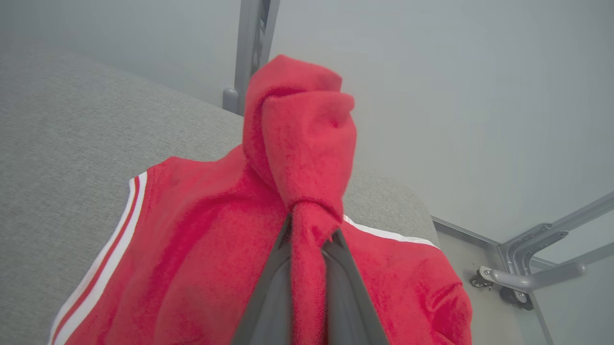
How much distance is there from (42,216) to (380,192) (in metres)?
0.348

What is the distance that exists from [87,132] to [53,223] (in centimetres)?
10.4

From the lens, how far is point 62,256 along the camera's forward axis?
0.160 meters

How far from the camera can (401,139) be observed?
0.603m

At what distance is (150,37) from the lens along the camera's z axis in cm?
51.1

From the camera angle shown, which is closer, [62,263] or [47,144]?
[62,263]

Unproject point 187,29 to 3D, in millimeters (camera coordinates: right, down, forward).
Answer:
(-253, -304, 495)

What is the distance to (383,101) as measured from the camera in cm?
54.5

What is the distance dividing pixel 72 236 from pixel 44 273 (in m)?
0.029

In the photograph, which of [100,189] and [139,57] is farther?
[139,57]

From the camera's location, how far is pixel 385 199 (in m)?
0.329

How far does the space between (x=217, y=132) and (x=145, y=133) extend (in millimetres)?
78

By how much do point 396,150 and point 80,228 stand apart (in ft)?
2.041

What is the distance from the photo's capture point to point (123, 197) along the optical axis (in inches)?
7.97

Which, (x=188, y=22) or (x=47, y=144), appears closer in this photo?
(x=47, y=144)

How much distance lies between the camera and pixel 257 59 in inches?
20.92

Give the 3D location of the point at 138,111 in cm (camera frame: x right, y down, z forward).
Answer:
(-20.1, -7.2, 28.0)

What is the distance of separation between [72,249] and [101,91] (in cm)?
21.3

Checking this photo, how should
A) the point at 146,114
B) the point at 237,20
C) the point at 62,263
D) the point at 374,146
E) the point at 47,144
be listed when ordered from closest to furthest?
the point at 62,263
the point at 47,144
the point at 146,114
the point at 237,20
the point at 374,146

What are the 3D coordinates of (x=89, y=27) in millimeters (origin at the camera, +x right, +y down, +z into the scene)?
(-485, -325, 503)

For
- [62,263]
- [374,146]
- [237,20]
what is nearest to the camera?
[62,263]

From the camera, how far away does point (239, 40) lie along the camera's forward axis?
50.6 cm

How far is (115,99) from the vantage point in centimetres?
28.1
